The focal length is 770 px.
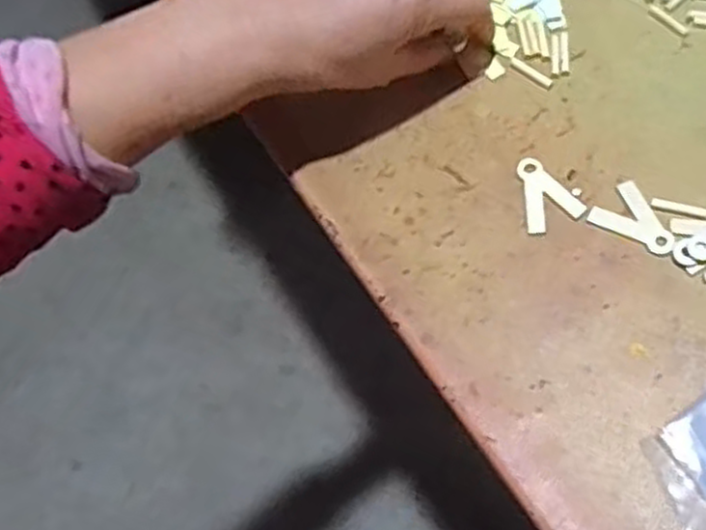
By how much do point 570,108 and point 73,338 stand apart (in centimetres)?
95.2

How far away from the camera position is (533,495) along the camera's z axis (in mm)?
327

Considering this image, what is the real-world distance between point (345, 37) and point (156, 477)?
35.33 inches

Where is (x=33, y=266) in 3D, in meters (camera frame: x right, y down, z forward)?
(-0.419, -0.003, 1.225)

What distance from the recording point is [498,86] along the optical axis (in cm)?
42.9

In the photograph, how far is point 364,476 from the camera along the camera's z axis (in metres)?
1.070

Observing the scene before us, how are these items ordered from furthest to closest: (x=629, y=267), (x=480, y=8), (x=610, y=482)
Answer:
(x=480, y=8) > (x=629, y=267) > (x=610, y=482)

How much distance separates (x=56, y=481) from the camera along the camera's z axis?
1.149 m

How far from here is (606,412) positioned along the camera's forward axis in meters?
0.335

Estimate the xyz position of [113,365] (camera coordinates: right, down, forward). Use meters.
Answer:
(-0.308, 0.134, 1.197)

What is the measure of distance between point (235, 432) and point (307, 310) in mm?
186

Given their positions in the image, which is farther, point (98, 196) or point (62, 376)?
point (62, 376)

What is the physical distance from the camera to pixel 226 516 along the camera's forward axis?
1.105 m

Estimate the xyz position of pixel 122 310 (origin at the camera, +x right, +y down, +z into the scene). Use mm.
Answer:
(-304, 60, 1220)

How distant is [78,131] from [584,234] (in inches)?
8.88

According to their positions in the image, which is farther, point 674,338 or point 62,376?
point 62,376

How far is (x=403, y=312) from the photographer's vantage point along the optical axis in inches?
14.95

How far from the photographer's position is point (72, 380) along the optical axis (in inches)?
46.97

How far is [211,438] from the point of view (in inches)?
45.06

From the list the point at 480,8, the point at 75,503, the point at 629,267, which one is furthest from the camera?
the point at 75,503

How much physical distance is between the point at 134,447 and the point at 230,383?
0.461ft

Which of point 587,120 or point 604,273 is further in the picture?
point 587,120
